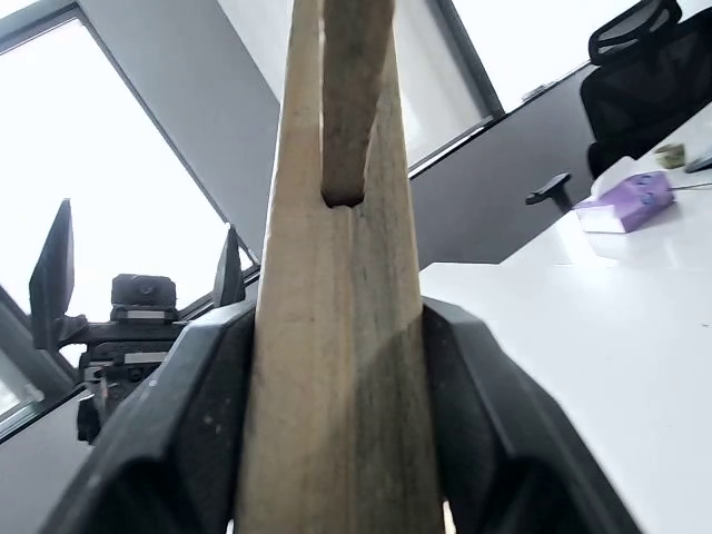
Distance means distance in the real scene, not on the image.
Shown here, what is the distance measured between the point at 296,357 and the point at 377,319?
0.020 m

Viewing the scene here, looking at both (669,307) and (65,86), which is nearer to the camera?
(669,307)

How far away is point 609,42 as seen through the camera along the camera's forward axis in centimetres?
131.8

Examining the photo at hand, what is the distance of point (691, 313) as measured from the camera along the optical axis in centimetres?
37.8

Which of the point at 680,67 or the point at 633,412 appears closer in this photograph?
the point at 633,412

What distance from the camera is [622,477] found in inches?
10.99

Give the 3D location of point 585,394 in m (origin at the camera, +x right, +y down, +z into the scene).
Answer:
(0.260, 0.117, 0.366)

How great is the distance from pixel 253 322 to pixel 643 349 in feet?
1.515

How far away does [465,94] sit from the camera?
5.870 feet

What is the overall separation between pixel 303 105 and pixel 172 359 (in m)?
0.083

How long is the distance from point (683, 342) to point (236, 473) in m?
0.475

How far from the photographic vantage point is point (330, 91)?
0.065 meters

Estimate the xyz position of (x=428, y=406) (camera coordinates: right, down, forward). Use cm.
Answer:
(1.8, 2.6, 7.3)

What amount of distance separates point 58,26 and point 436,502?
78.12 inches

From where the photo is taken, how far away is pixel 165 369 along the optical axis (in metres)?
0.062

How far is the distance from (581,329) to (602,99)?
1.478 metres

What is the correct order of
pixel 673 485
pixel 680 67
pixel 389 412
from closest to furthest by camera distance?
1. pixel 389 412
2. pixel 673 485
3. pixel 680 67

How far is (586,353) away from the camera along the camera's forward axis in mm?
414

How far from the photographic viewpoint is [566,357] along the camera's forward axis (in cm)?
42.4

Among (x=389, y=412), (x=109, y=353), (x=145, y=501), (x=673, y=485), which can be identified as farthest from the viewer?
(x=673, y=485)

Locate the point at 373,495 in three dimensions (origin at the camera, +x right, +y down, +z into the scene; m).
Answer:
(0.006, 0.041, 0.067)

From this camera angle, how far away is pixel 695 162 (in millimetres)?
637

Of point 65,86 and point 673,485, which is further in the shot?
point 65,86
